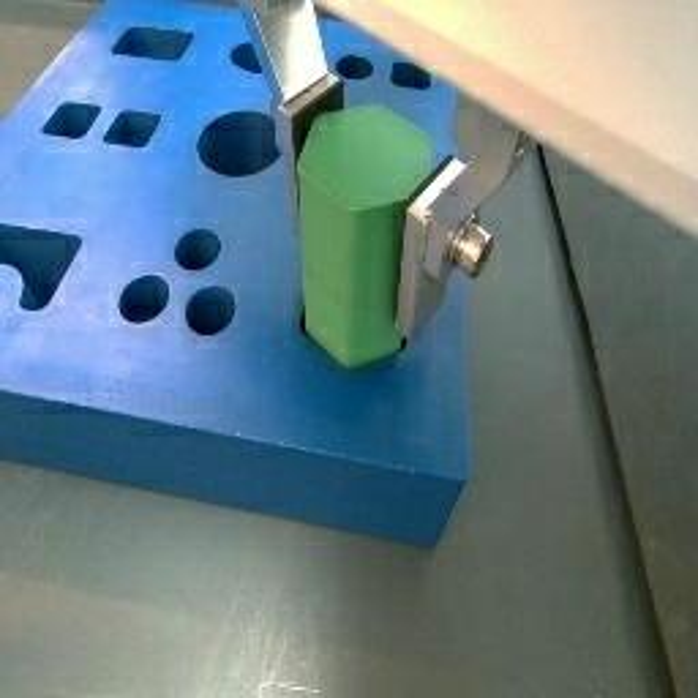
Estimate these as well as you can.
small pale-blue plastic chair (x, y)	not visible
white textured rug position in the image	can't see any white textured rug
